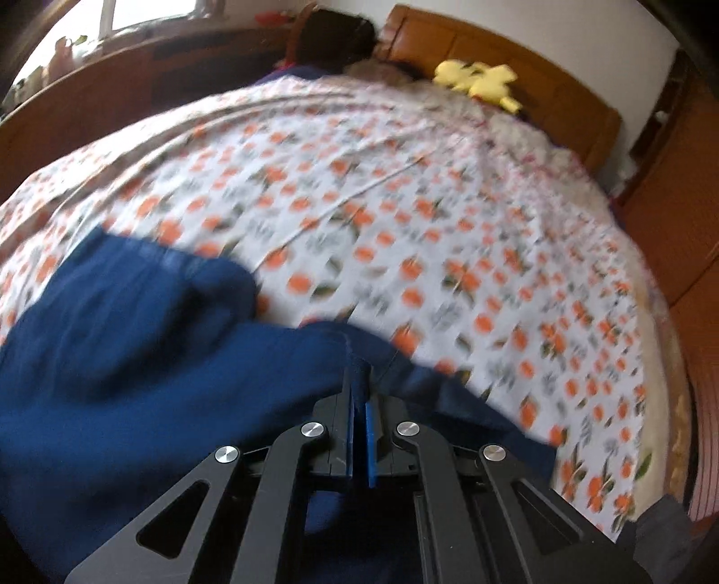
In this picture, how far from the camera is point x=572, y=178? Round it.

82cm

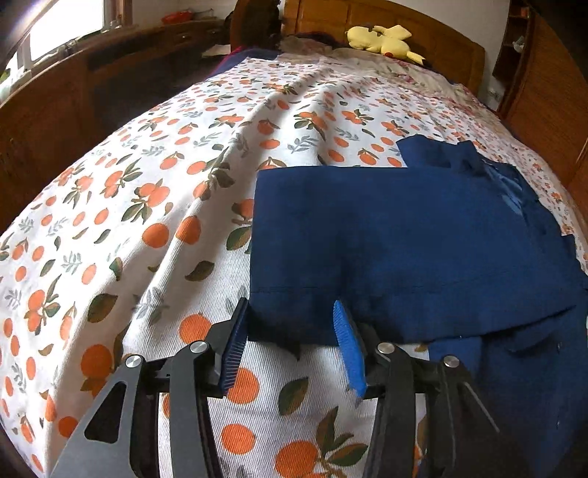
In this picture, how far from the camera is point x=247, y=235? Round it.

16cm

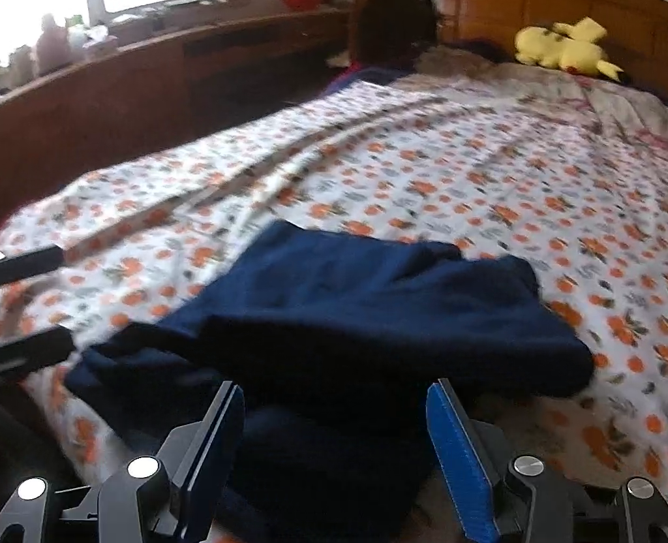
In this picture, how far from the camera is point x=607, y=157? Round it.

73cm

